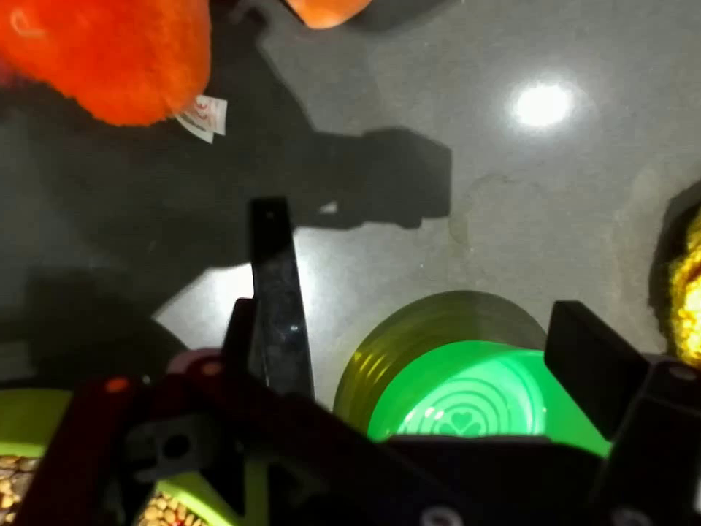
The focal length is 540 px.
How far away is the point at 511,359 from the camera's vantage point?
10.54 inches

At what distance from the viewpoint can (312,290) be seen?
24.5cm

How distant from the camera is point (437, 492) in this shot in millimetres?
74

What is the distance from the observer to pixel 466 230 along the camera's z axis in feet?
0.851

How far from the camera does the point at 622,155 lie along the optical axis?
274 mm

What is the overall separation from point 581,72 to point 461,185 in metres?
0.077

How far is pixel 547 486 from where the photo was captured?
0.290 feet

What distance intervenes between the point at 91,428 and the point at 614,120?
0.266m

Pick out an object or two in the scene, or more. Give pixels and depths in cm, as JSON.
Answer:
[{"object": "vivid-green cup", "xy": [469, 387], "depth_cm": 27.4}]

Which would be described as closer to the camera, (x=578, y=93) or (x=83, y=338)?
(x=83, y=338)

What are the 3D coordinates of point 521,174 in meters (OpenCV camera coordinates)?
(0.080, -0.042, 0.261)

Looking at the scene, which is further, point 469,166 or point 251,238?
point 469,166

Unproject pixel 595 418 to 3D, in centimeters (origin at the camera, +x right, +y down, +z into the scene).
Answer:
(6.2, 3.9, 14.1)

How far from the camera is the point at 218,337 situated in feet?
0.778

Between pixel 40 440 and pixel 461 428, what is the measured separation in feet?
0.652

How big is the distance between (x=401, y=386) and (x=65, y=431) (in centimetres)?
18.4

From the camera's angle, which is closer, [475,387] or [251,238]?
[251,238]

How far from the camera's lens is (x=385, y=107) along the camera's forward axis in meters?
0.237
